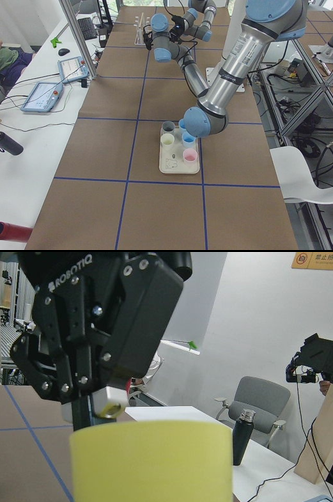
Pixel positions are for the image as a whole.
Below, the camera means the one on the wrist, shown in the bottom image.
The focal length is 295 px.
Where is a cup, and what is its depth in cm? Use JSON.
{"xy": [151, 489], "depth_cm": 10.7}
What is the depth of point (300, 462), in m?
1.22
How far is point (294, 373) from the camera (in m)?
1.29
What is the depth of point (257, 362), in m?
2.80
